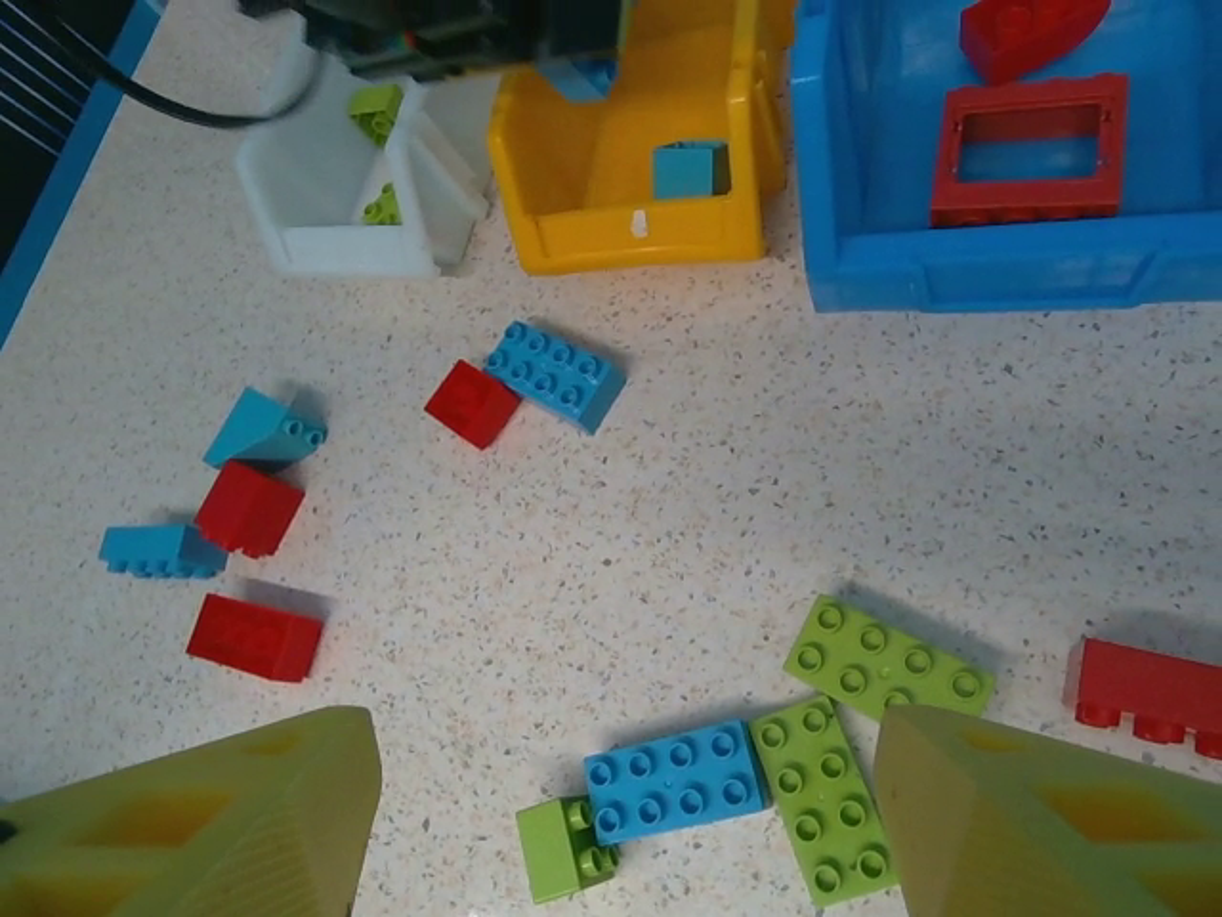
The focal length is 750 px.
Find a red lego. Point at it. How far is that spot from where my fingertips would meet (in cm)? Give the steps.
Where the fingertips would meet: at (624, 744), depth ≈ 9.3 cm
Red lego: at (264, 640), depth ≈ 35.8 cm
Forward = object depth - fingertip depth = 35.8 - 9.3 = 26.5 cm
Right of the fingertips ≈ -17.0 cm
Down from the fingertips ≈ 4.9 cm
Total distance = √(forward² + right² + down²) = √(26.5² + (-17.0)² + 4.9²) = 31.9 cm
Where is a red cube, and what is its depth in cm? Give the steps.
Pixel: (472, 402)
Edge pixels: (443, 383), (504, 425)
Span in the image = √((504 - 443)² + (425 - 383)²) = 74 px
Physical span ≈ 3.7 cm
Depth = focal length × physical span / span in the image = 750 × 3.7 / 74 = 37.5 cm
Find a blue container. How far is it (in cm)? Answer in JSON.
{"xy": [1138, 258], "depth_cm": 24.0}
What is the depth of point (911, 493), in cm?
29.1
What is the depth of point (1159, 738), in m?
0.219
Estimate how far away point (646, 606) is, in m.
0.316
